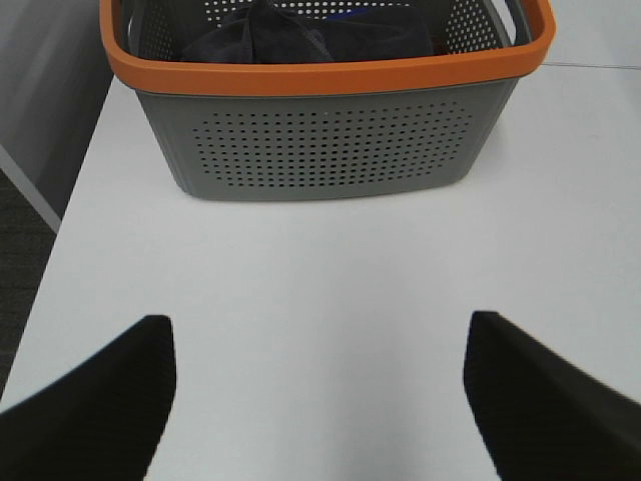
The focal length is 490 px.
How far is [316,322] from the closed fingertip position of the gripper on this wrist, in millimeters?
353

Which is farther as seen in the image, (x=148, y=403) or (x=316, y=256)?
(x=316, y=256)

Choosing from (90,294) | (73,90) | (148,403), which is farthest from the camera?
(73,90)

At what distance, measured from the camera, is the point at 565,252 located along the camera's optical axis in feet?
1.69

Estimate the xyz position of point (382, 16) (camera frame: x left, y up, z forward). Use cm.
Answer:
(-7.2, 22.8, 56.2)

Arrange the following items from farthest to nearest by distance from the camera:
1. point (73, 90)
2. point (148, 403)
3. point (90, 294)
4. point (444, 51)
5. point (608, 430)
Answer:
point (73, 90) → point (444, 51) → point (90, 294) → point (148, 403) → point (608, 430)

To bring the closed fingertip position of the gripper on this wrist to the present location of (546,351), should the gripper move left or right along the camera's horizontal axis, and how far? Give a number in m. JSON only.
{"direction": "right", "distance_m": 0.045}

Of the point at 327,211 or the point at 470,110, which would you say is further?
the point at 327,211

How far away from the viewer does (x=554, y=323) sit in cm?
47.4

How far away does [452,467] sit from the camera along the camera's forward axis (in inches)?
15.98

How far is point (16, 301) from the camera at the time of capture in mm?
1247

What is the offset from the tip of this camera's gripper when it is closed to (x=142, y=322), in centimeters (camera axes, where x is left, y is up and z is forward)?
(3.9, 0.9, -1.0)

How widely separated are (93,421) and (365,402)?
1.248 ft

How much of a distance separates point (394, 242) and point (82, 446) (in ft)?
1.49

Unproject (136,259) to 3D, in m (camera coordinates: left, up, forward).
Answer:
(0.183, -0.041, 0.498)

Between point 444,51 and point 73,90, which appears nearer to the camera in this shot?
point 444,51

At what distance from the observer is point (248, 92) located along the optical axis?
14.99 inches

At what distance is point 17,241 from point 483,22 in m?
1.28

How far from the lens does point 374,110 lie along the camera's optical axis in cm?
42.4

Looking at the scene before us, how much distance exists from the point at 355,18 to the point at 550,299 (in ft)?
1.21

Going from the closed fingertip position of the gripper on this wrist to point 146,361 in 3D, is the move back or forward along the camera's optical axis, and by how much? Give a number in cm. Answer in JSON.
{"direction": "back", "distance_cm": 1.9}

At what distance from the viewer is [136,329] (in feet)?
0.35

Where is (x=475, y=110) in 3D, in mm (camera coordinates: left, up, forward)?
(-140, 96, 443)

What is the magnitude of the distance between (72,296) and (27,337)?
0.165 feet

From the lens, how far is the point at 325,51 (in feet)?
1.59

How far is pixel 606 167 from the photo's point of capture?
57.7 cm

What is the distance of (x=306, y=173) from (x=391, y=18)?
0.21m
